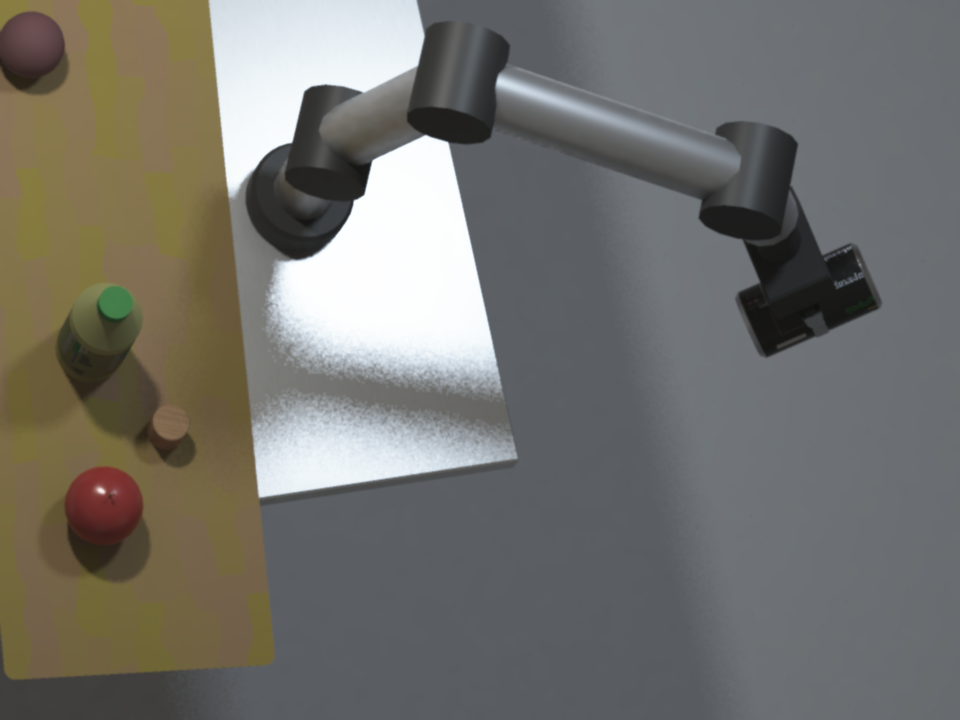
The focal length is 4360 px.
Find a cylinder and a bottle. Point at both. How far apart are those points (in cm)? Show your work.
Cylinder: at (168, 427), depth ≈ 390.2 cm
Bottle: at (98, 332), depth ≈ 382.5 cm
Difference across the image ≈ 10.1 cm
Depth difference = 390.2 − 382.5 = 7.7 cm
Distance = √(difference across the image² + depth difference²) = √(10.1² + 7.7²) = 12.7 cm
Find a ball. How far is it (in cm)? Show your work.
Pixel: (31, 44)
Edge pixels: (32, 12), (32, 77)
Size in pixels = 77 − 12 = 65 px
Actual size ≈ 5.9 cm
Distance from the camera = focal length × actual size / size in pixels = 4360 × 5.9 / 65 = 395.8 cm
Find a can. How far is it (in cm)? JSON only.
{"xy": [833, 308], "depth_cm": 396.7}
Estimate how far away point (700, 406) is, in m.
4.960
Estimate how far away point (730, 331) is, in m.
4.995
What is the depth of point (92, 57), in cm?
402.0
